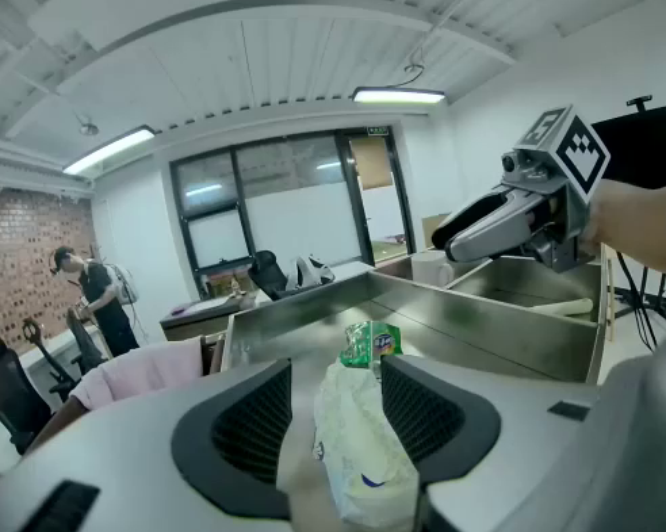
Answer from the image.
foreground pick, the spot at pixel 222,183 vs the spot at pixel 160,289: spot at pixel 160,289
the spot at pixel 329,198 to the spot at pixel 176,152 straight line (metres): 2.4
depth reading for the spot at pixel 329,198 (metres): 3.1
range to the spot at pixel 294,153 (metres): 2.9
